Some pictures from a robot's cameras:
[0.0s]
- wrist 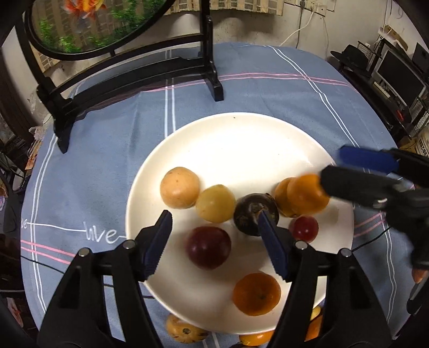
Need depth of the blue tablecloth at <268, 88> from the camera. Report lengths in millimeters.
Approximately 280 mm
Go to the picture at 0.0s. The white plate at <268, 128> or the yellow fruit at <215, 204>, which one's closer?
The yellow fruit
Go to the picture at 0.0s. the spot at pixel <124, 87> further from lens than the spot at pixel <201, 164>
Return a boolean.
True
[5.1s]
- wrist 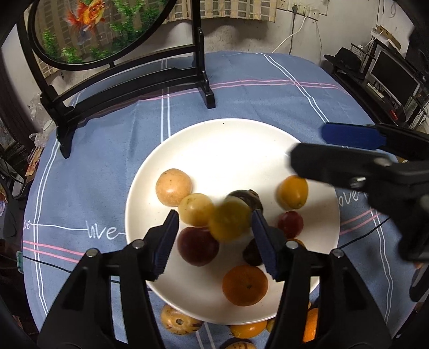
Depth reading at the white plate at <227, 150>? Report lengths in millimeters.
Approximately 229 mm
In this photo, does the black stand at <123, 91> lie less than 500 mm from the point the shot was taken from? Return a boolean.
True
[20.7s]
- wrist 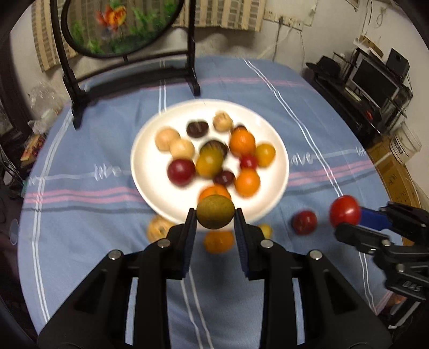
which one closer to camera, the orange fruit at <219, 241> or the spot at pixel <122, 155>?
The orange fruit at <219, 241>
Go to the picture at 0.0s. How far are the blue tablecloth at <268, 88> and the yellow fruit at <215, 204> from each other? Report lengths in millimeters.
Approximately 254 mm
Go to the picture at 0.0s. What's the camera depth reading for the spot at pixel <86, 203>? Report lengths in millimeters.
Approximately 179 mm
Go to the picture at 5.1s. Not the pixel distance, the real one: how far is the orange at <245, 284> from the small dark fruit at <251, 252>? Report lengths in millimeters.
Approximately 34 mm
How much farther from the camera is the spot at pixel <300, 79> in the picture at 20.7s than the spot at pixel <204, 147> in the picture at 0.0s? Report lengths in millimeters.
303 mm
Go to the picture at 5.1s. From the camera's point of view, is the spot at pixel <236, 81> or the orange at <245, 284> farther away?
The spot at pixel <236, 81>
